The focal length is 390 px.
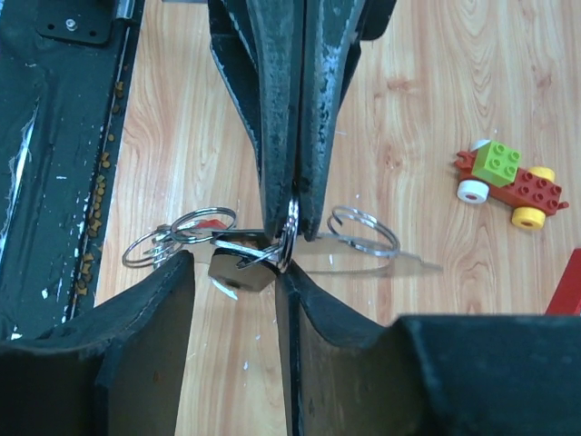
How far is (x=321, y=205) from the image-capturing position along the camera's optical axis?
0.295 ft

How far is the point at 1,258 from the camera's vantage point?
31.0cm

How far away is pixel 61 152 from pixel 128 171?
0.211 ft

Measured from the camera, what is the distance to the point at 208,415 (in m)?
0.327

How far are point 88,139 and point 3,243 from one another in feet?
0.392

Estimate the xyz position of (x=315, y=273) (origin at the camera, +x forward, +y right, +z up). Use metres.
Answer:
(0.374, 0.022, -0.053)

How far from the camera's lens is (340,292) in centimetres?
37.6

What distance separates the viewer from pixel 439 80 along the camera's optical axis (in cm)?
45.2

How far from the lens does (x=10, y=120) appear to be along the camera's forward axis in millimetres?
333

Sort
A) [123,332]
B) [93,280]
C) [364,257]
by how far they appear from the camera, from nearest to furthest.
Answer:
[123,332] < [93,280] < [364,257]

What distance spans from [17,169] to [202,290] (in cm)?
20.1

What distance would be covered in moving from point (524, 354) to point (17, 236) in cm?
38.3

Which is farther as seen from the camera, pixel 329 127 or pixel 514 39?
pixel 514 39

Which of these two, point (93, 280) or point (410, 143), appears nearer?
point (93, 280)

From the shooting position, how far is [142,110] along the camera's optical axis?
1.208ft

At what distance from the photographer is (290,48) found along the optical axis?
0.081 meters

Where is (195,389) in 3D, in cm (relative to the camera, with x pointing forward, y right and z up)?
(32.8, -8.2, -14.7)
